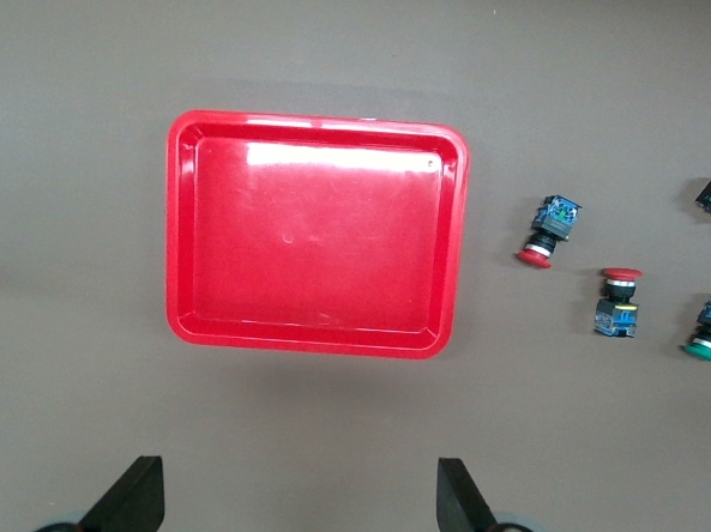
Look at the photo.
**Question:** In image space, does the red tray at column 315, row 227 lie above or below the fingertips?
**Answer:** above

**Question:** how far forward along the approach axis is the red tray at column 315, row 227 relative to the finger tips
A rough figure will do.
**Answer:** 39 centimetres

